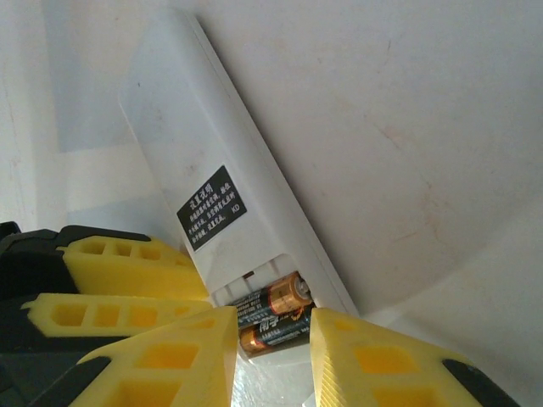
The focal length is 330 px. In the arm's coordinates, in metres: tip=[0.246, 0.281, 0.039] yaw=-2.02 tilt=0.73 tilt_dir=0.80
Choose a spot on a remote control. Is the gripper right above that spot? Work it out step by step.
Remote control: pixel (204, 144)
Where the gripper would land: (292, 310)
Gap right in the picture ~ -0.038 m
Gap up in the picture ~ 0.047 m
Picture right, in the arm's axes = (cos(yaw), sin(yaw)) = (cos(-2.02), sin(-2.02)) = (-0.434, -0.901)
Picture up, in the arm's axes = (-sin(yaw), cos(yaw)) = (0.901, -0.434)
Move = gap right * picture right + gap up * picture up = -0.038 * (-0.434, -0.901) + 0.047 * (0.901, -0.434) = (0.059, 0.014) m
Target = tip + move = (0.246, 0.281) + (0.059, 0.014) = (0.305, 0.295) m
Length of the move = sqrt(0.059**2 + 0.014**2) = 0.061 m
Lined up (within 0.02 m)? 0.061 >= 0.02, so no
